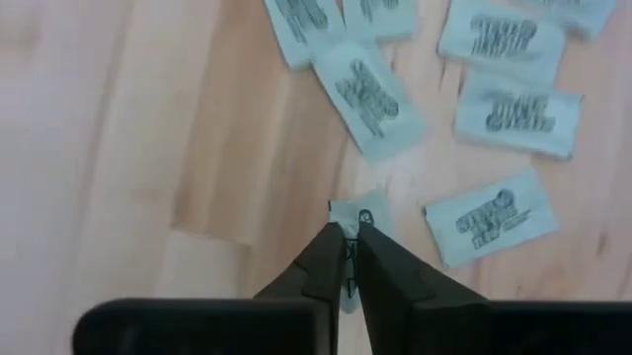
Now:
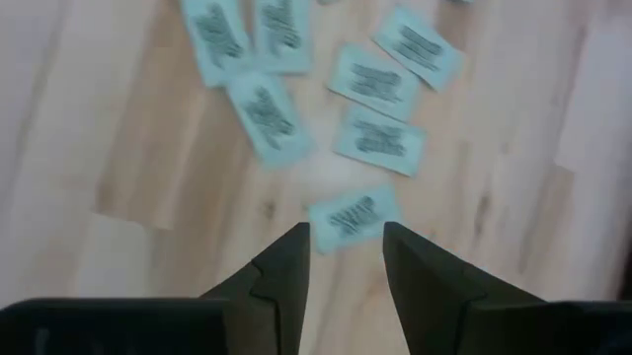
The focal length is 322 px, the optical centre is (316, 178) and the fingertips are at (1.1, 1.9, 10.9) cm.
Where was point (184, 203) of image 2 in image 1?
[272, 213]
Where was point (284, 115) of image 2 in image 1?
[387, 92]
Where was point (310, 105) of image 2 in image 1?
[419, 76]
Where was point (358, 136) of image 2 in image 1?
[486, 111]
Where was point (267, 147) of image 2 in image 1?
[367, 134]
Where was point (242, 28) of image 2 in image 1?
out of view
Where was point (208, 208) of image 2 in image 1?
[301, 218]
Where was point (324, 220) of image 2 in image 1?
[450, 226]
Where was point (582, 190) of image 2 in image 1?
out of view
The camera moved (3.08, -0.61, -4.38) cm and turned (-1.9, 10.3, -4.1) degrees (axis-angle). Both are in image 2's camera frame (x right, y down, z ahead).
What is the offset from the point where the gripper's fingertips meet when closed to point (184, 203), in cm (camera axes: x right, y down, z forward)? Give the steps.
Match in image 1: (272, 213)
Lens distortion: small
With the camera's turn undone = (272, 213) rotated by (1.9, -10.3, 4.1) degrees = (209, 198)
Parallax in x = 209 - 184 = 25 px
Pixels from centre = 209 - 316 = -107 px
Depth = (focal length · move right - pixels from centre · move ahead) / parallax = (322 · 3.08 - (-107) · (-4.38)) / 25 = (991.76 - 468.66) / 25 = 523.1 / 25 = 20.9 cm
Right of the camera = (x - centre x) · depth / focal length = (184 - 316) · 20.9 / 322 = -8.6 cm
Down from the camera = (y - centre y) · depth / focal length = (203 - 178) · 20.9 / 322 = 1.6 cm
From the fingertips = (right, down, depth) - fingertips = (-8.6, 1.6, 20.9) - (1.1, 1.9, 10.9) = (-9.7, -0.3, 10.0) cm
Would the fingertips close on that exact spot? no
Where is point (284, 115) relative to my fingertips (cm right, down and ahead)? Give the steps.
Match in image 1: (387, 92)
Lens distortion: small
With the camera's turn undone = (387, 92) rotated by (1.9, -10.3, 4.1) degrees = (335, 86)
Parallax in x = 335 - 284 = 51 px
Pixels from centre = 335 - 316 = 19 px
Depth = (focal length · move right - pixels from centre · move ahead) / parallax = (322 · 3.08 - 19 · (-4.38)) / 51 = (991.76 - (-83.22)) / 51 = 1074.98 / 51 = 21.1 cm
Right of the camera = (x - centre x) · depth / focal length = (284 - 316) · 21.1 / 322 = -2.1 cm
Down from the camera = (y - centre y) · depth / focal length = (115 - 178) · 21.1 / 322 = -4.1 cm
From the fingertips = (right, down, depth) - fingertips = (-2.1, -4.1, 21.1) - (1.1, 1.9, 10.9) = (-3.2, -6.0, 10.2) cm
Would the fingertips close on that exact spot? no
